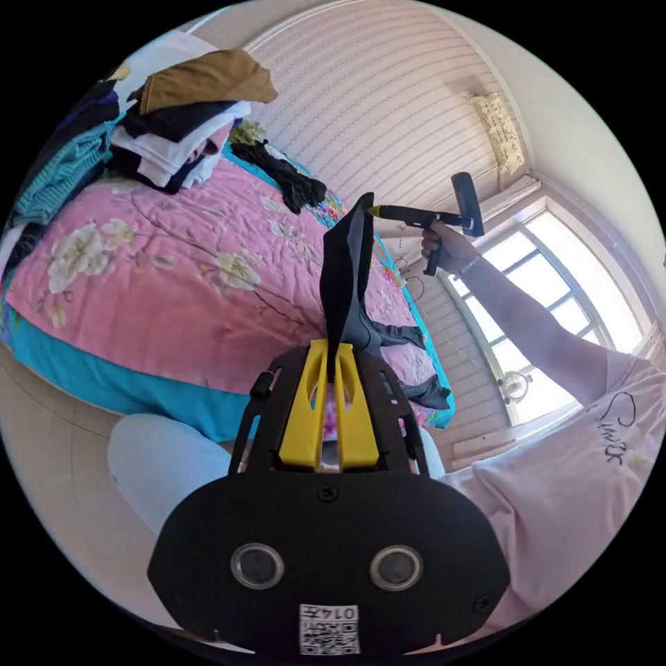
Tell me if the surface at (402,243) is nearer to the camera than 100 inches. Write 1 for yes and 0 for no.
1
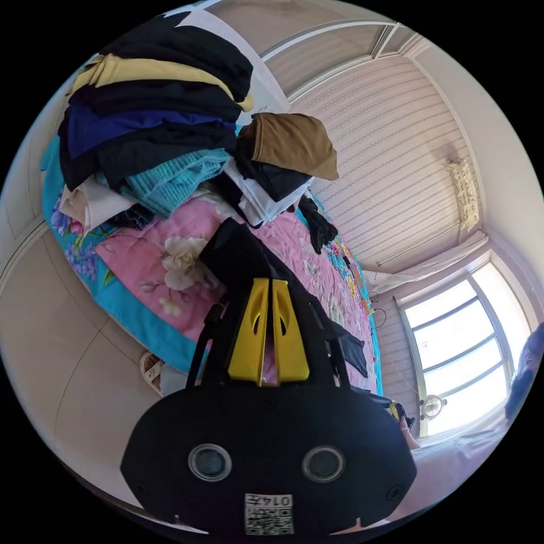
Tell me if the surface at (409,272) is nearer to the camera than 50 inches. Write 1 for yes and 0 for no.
0
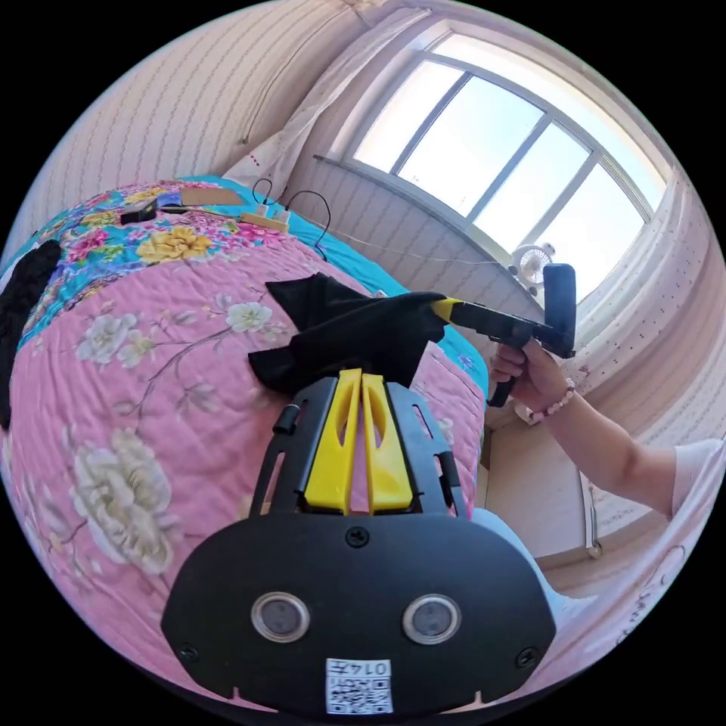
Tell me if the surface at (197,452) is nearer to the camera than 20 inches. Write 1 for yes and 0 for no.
1
